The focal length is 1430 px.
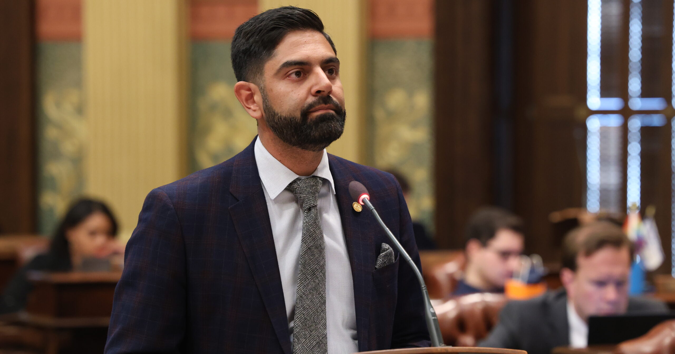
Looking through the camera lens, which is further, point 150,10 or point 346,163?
point 150,10

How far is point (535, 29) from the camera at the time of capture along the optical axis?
12.0 m

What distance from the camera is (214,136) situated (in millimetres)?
12023

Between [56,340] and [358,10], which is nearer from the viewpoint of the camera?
[56,340]

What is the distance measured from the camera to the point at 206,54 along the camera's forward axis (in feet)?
39.4

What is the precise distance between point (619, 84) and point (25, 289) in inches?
214

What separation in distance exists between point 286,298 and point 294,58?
47 centimetres

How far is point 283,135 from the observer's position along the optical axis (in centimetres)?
284

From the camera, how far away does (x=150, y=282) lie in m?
2.65

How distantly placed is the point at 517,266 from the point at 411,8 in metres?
3.77

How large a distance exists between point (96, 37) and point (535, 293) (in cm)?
490

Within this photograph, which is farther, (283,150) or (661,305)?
(661,305)

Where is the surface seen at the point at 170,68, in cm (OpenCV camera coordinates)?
(-135, -88, 1152)

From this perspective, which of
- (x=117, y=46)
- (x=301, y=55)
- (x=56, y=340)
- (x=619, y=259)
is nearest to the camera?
(x=301, y=55)

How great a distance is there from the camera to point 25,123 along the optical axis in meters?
11.9

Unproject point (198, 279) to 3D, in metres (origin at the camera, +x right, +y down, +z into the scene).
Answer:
(-0.26, 0.20, 2.71)

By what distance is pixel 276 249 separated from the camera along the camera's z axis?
9.43 ft

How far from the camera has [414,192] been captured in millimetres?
12070

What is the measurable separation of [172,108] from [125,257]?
8.83 meters

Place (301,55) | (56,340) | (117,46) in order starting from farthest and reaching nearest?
1. (117,46)
2. (56,340)
3. (301,55)

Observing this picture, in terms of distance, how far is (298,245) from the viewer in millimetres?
2904

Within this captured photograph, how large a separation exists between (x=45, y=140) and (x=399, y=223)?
30.7ft

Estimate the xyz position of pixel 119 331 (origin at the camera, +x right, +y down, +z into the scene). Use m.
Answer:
(-0.40, 0.28, 2.61)
